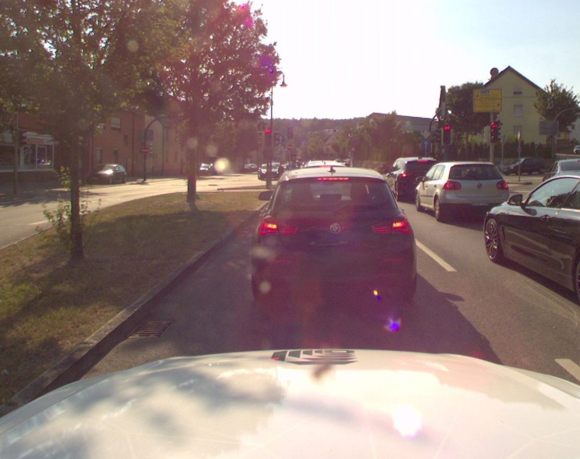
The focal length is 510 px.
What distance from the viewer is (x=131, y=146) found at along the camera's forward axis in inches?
2084

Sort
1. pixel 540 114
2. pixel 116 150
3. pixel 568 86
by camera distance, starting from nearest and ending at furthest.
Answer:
pixel 116 150, pixel 568 86, pixel 540 114

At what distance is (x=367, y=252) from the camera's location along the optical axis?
494 centimetres

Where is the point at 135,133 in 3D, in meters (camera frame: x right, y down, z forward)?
(-16.36, -10.16, 53.69)

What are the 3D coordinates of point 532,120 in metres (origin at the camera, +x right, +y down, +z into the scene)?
(32.28, -14.28, 65.07)

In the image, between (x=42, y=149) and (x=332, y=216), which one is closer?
(x=332, y=216)

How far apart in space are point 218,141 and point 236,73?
61.5 m

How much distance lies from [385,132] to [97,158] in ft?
106

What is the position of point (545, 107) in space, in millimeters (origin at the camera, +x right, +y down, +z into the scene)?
(28803, -13580, 55021)

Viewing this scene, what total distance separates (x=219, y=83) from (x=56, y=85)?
28.9 ft

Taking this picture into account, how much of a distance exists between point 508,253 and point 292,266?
3.93 meters

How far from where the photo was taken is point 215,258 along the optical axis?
322 inches

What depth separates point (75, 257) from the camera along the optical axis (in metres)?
7.26

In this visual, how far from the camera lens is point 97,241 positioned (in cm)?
907

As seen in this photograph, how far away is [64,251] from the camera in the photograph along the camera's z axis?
26.6ft

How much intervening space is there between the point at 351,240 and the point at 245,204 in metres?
12.4

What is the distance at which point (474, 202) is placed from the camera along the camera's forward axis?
11827mm

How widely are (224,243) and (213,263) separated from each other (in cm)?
178

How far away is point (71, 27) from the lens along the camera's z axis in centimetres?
576

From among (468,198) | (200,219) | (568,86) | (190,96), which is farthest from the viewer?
(568,86)

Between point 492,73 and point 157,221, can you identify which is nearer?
point 157,221

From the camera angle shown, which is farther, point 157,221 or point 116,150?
point 116,150

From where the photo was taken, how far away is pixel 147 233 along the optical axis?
10.3 metres
